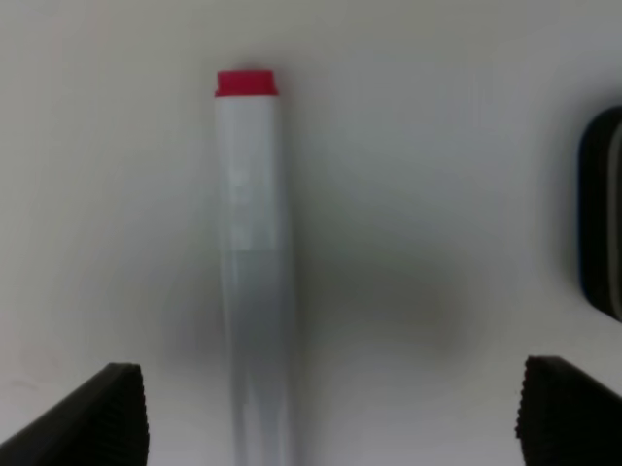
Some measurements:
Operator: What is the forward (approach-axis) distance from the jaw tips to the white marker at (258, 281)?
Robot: About 0.012 metres.
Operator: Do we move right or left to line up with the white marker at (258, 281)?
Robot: Left, I think.
